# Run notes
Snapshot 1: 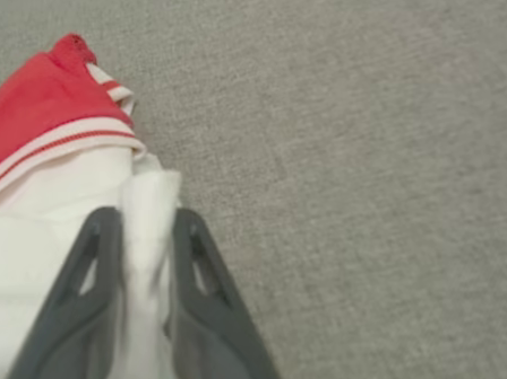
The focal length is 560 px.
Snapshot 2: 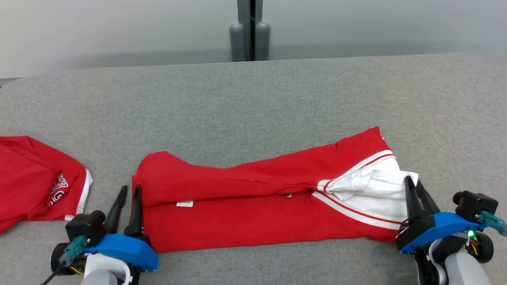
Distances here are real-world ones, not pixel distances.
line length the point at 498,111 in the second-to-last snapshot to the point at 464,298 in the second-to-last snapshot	2.5 inches
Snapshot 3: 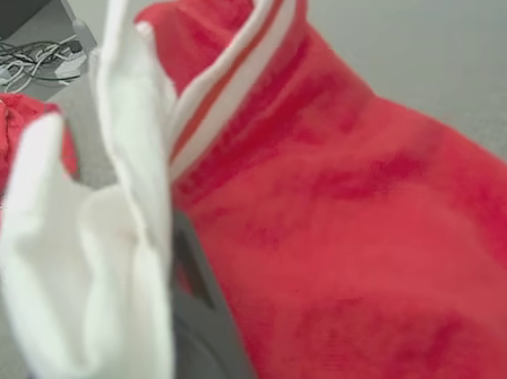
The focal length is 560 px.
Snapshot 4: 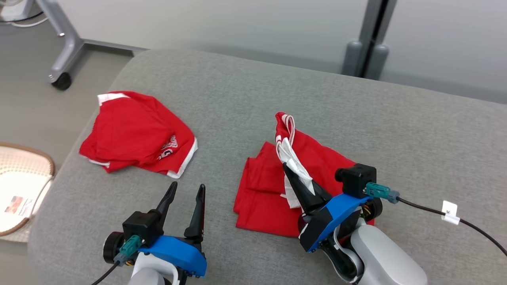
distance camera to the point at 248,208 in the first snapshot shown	6.3 inches
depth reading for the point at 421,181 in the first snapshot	6.3 inches
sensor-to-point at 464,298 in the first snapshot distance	5.4 inches
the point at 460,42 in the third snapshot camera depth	14.4 inches
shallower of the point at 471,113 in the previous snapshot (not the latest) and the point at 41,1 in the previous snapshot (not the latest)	the point at 471,113 in the previous snapshot (not the latest)
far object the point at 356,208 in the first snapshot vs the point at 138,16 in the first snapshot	the point at 138,16 in the first snapshot
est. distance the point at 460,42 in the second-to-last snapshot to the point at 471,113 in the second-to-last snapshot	3.7 inches
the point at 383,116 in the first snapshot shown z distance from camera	7.0 inches
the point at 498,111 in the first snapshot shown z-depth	6.8 inches
